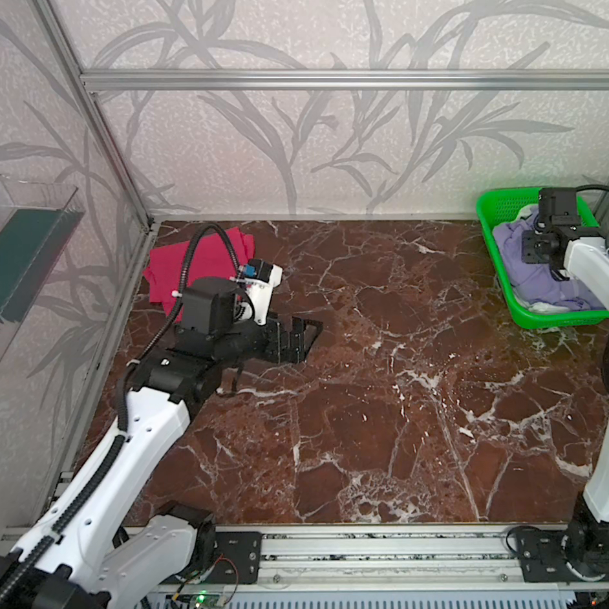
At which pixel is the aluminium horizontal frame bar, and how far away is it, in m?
(608, 79), 0.968 m
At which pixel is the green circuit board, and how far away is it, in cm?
(207, 600), 71.7 cm
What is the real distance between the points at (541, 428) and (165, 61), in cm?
102.6
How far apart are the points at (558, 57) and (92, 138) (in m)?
1.002
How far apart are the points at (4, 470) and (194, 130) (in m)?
0.740
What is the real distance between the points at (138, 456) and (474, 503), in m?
0.580
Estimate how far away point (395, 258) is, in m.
1.168
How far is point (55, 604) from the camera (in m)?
0.370
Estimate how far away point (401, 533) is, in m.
0.786
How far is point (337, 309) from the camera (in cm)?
106.4
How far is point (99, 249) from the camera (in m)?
1.085
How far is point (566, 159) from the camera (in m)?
1.167
